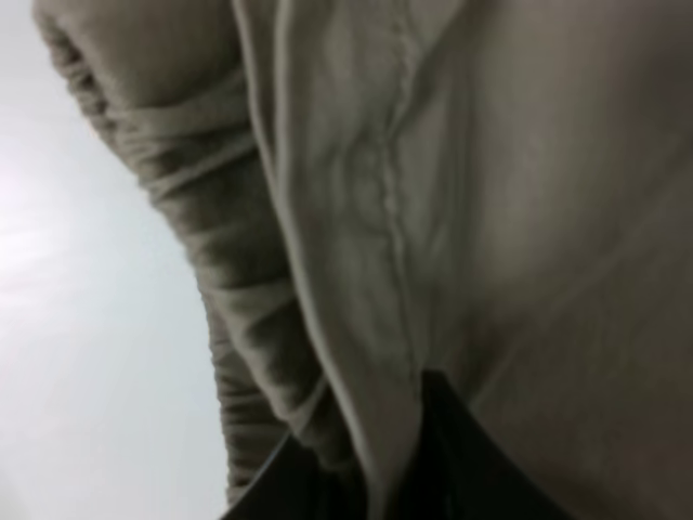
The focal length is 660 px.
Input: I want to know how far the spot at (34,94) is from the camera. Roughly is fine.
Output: 18 cm or so.
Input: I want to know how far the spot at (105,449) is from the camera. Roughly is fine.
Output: 20 cm or so.
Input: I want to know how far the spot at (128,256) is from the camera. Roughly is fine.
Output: 19 cm or so.
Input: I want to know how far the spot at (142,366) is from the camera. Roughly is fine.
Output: 19 cm or so.
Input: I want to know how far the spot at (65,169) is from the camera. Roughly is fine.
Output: 18 cm or so.
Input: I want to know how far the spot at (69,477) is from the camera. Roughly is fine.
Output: 20 cm or so.
